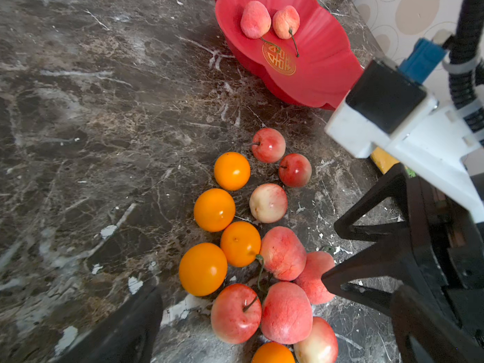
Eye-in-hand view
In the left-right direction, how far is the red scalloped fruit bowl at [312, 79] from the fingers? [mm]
Best guess: 59 millimeters to the right.
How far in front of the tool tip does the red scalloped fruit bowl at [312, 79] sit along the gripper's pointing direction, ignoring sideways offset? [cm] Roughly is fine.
Approx. 33 centimeters.
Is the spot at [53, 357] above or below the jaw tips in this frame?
In the frame, the spot at [53, 357] is below the jaw tips.
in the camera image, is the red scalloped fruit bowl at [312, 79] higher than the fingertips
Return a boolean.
True.
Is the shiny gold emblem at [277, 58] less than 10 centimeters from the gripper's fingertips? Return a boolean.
False
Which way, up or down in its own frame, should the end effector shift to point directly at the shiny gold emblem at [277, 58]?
You'd move up.
